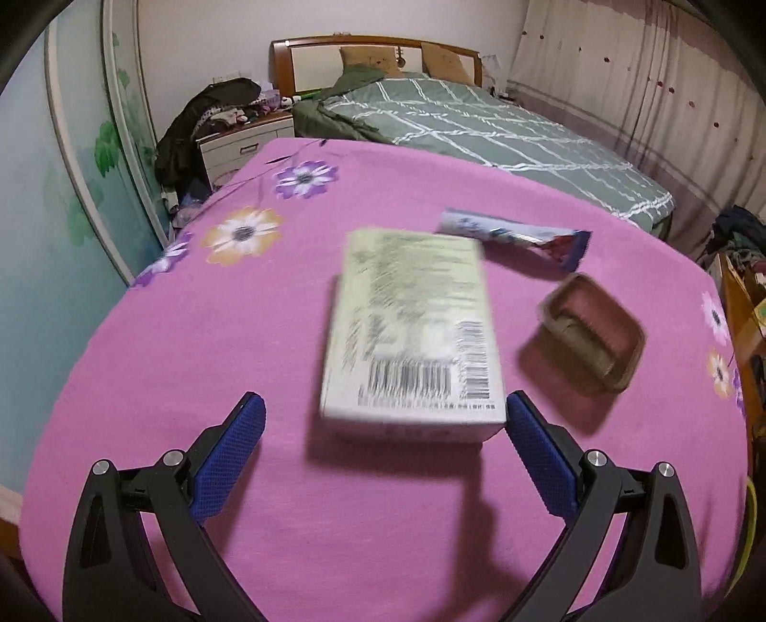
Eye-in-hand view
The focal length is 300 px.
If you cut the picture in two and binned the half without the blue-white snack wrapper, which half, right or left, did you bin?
left
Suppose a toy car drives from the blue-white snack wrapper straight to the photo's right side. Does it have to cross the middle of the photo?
no
